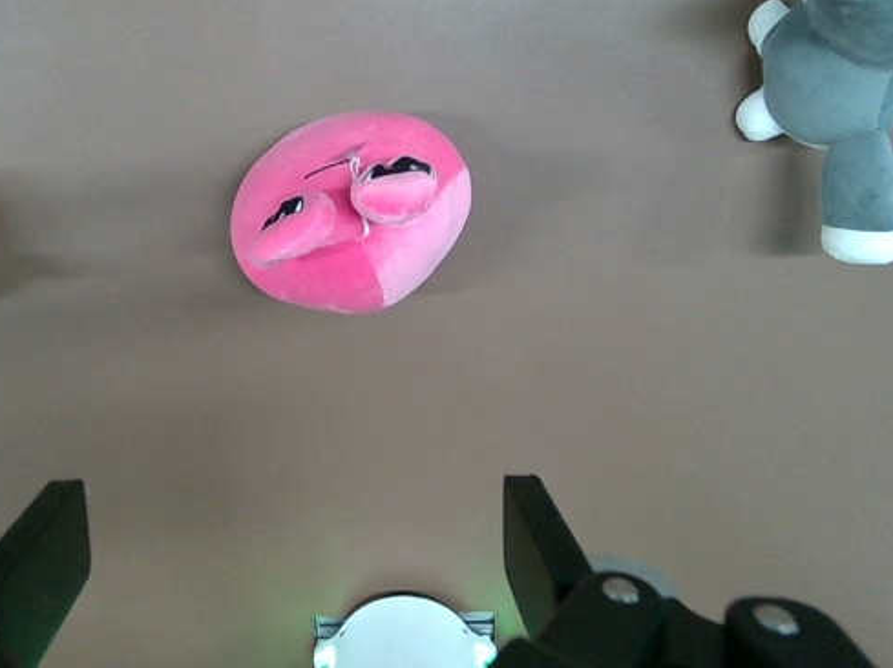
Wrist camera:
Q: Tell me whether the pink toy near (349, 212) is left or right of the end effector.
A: right
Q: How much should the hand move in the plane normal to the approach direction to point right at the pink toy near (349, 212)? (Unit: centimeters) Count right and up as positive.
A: (1.7, 3.8)
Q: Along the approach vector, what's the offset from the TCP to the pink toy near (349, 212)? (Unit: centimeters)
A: 30.3
